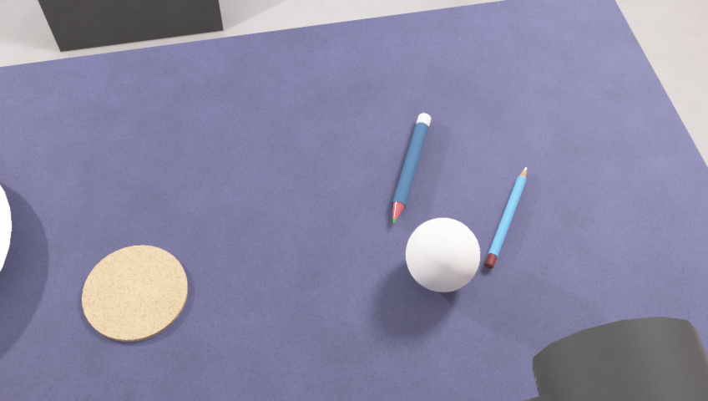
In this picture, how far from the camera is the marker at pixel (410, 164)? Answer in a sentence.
The camera sees the marker at pixel (410, 164) at a depth of 29.4 inches.

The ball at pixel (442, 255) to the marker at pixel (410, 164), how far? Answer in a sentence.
The real-world distance between the ball at pixel (442, 255) and the marker at pixel (410, 164) is approximately 5.4 inches.

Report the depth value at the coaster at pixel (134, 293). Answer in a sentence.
Looking through the camera, the coaster at pixel (134, 293) is about 26.6 inches away.

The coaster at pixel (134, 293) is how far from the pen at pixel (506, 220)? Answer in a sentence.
As the crow flies, the pen at pixel (506, 220) to the coaster at pixel (134, 293) is 14.0 inches.

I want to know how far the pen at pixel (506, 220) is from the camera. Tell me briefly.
The depth of the pen at pixel (506, 220) is 28.4 inches.

